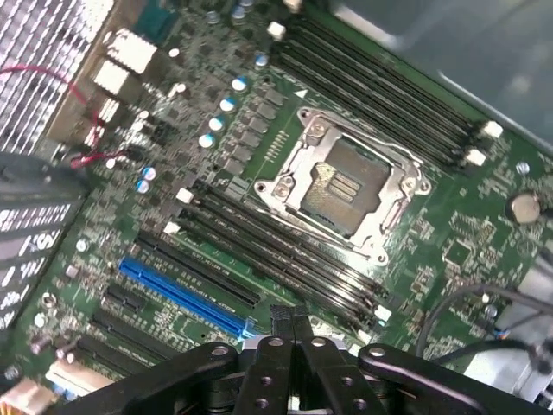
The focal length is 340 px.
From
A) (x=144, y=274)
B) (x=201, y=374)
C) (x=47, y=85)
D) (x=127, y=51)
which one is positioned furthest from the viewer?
(x=144, y=274)

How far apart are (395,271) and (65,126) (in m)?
0.23

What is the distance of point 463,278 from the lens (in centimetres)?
23.6

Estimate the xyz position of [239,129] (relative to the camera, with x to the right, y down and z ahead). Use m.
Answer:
(-0.024, -0.054, 0.223)

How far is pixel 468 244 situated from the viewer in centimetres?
23.4

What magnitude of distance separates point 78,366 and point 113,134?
0.16m

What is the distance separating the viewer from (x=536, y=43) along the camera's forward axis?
0.517ft

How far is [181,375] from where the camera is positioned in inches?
3.42

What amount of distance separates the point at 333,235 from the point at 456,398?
0.498 feet

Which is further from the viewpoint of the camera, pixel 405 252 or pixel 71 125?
pixel 405 252

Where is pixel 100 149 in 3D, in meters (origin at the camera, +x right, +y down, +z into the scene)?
(-0.111, -0.040, 0.215)

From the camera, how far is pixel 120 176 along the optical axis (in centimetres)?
22.4

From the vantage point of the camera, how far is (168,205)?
221 millimetres

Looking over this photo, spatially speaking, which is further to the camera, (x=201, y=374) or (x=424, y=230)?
(x=424, y=230)

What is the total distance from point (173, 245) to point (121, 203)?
0.144ft

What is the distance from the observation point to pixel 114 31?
0.19 m

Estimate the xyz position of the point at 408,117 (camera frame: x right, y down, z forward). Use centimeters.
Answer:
(8.7, -6.2, 22.4)

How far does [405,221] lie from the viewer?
0.758 ft

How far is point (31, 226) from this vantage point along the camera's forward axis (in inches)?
7.23

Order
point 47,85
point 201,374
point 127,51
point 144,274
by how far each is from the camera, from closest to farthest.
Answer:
point 201,374
point 47,85
point 127,51
point 144,274

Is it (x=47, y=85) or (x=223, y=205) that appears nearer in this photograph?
(x=47, y=85)

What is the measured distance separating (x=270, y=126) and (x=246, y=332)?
0.13 meters

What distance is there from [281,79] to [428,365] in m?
0.19
